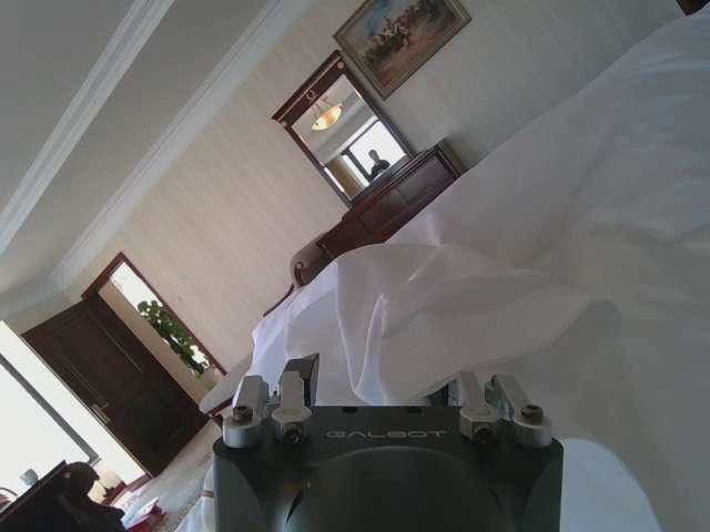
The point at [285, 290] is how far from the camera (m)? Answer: 4.009 metres.
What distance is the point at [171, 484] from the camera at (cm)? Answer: 379.7 centimetres.
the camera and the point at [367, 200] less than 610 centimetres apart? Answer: Yes.
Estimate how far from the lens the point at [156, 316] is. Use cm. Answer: 481.6 centimetres.
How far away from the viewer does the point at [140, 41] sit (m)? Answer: 2.598 metres.
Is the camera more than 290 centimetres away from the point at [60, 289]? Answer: Yes.
